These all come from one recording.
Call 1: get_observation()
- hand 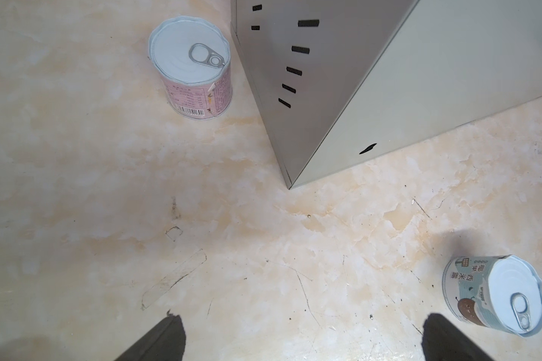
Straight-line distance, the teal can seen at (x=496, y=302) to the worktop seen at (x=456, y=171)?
I get 16.9 cm.
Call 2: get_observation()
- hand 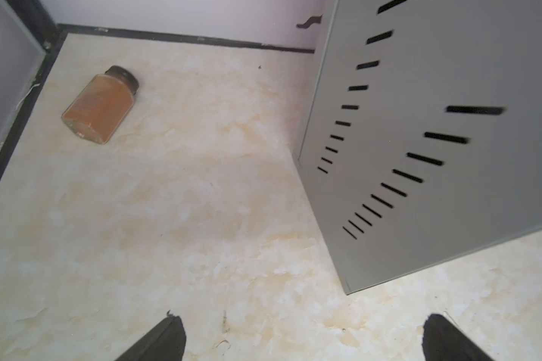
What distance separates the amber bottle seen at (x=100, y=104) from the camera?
34.8 cm, roughly.
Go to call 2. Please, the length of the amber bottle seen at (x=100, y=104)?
About 11.2 cm.
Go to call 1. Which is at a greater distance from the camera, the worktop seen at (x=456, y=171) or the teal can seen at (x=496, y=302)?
The worktop sits farther back.
